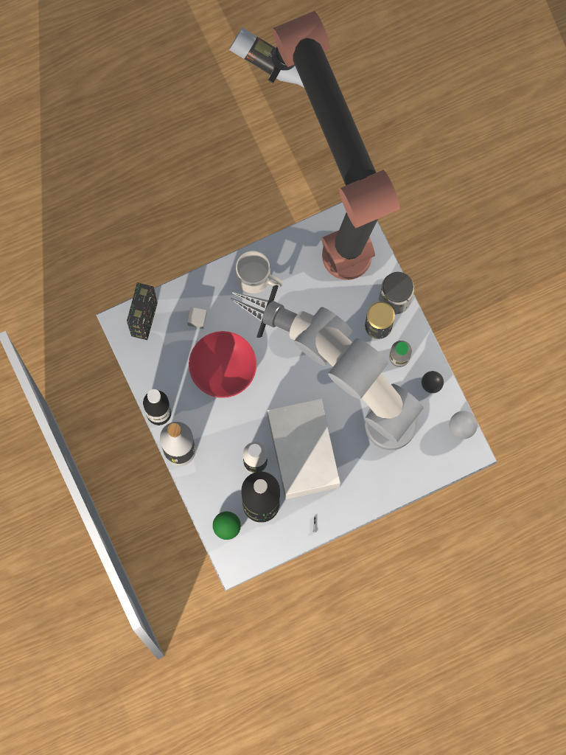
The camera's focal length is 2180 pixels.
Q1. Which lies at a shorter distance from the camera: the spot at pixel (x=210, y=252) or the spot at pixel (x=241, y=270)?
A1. Looking at the spot at pixel (x=210, y=252) and the spot at pixel (x=241, y=270), what sits nearer the lens is the spot at pixel (x=241, y=270).

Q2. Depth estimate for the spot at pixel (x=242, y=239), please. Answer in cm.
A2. In camera coordinates, the spot at pixel (x=242, y=239) has a depth of 623 cm.

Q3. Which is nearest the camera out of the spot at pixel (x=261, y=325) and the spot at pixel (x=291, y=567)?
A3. Weighing the spot at pixel (x=261, y=325) against the spot at pixel (x=291, y=567) for camera distance, the nearer is the spot at pixel (x=261, y=325).

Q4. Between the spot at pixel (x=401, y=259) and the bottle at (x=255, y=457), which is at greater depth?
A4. Measured from the camera, the farther of the spot at pixel (x=401, y=259) and the bottle at (x=255, y=457) is the spot at pixel (x=401, y=259).

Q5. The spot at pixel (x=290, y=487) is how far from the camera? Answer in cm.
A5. The spot at pixel (x=290, y=487) sits 510 cm from the camera.

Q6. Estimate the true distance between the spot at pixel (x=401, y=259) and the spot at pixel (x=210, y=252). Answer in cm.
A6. Taking depth into account, the spot at pixel (x=401, y=259) and the spot at pixel (x=210, y=252) are 54 cm apart.

